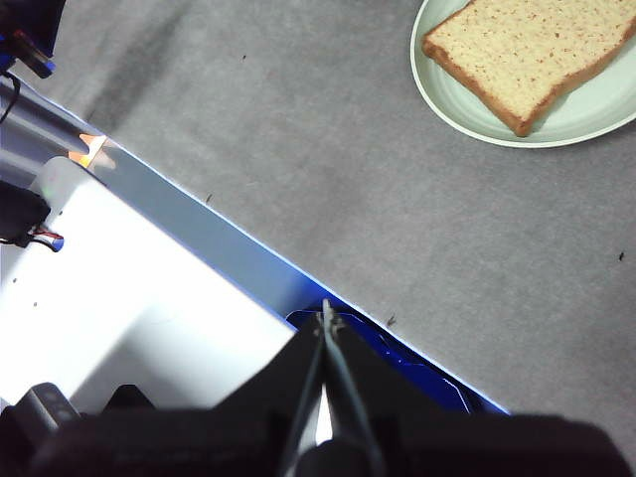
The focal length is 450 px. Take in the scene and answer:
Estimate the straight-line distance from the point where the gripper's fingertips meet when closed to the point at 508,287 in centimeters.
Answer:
22.6

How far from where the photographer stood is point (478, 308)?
0.322 metres

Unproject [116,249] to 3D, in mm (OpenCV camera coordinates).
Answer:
(-217, 13, 466)

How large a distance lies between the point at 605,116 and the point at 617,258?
0.102 m

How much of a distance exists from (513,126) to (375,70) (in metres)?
0.138

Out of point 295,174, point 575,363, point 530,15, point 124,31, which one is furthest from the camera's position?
point 124,31

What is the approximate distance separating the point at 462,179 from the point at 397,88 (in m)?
0.104

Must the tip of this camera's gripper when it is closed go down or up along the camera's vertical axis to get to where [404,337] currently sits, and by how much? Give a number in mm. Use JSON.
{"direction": "down", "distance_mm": 50}

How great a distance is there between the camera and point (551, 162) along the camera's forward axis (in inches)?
13.00

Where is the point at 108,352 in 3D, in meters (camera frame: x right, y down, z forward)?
(-0.210, 0.112, 0.436)

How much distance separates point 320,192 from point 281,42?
174mm

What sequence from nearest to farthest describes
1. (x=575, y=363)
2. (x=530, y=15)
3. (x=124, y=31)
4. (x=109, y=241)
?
(x=575, y=363) → (x=530, y=15) → (x=109, y=241) → (x=124, y=31)

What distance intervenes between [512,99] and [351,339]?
286 mm

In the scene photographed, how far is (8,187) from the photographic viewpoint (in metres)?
0.488

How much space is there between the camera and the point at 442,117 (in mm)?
343

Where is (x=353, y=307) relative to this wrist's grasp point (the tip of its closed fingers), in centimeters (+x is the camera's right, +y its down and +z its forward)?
(2.2, 3.1, 22.7)

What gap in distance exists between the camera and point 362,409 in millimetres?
80

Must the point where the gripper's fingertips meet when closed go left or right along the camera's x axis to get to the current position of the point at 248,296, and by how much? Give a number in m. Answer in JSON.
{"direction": "left", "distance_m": 0.068}

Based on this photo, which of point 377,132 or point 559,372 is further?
point 377,132

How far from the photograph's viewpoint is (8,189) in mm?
486

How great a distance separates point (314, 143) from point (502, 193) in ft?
0.552

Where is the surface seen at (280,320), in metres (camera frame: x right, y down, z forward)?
(-0.039, 0.072, 0.383)

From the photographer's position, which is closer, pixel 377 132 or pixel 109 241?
pixel 377 132

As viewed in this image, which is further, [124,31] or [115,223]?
[124,31]

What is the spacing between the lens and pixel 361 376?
0.092 meters

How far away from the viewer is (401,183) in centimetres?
36.9

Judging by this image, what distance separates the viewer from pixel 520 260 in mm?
320
